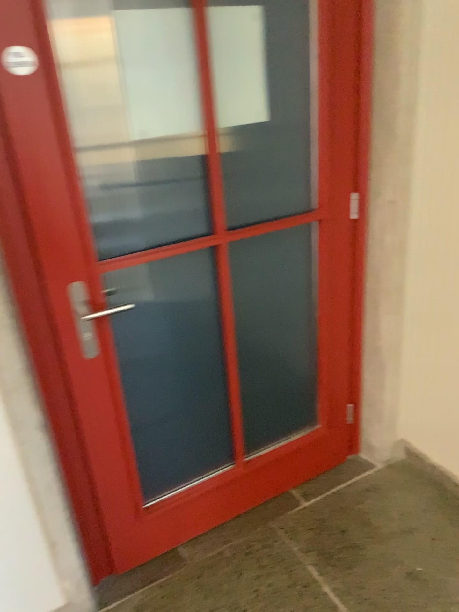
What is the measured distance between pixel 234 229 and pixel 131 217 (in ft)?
1.10

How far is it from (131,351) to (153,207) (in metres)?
0.44

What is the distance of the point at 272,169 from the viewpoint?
5.21ft

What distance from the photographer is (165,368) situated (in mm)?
1622

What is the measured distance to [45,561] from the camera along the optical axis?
1.48m

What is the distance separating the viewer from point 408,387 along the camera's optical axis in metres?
2.04

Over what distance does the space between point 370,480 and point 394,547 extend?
32 cm

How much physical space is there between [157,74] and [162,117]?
106 mm

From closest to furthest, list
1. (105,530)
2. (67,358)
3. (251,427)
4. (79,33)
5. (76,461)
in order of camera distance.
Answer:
(79,33) → (67,358) → (76,461) → (105,530) → (251,427)

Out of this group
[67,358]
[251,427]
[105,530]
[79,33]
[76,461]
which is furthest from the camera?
[251,427]

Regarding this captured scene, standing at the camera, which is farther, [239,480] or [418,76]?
[239,480]

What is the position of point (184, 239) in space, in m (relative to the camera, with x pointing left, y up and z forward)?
(0.13, 0.18, 1.48)

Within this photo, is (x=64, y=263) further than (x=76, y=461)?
No

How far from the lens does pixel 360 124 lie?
1630mm

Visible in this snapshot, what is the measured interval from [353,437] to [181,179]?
1.34 m

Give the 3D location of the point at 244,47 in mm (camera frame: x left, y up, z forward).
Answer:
(-43, 700, 1411)

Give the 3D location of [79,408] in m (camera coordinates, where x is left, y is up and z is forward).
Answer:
(0.43, -0.32, 1.47)

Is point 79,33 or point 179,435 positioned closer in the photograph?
point 79,33

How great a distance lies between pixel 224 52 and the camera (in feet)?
4.57

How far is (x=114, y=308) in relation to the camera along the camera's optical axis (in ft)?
4.76

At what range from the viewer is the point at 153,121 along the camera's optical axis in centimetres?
135

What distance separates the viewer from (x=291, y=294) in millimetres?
1801

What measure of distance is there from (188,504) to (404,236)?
4.04 ft
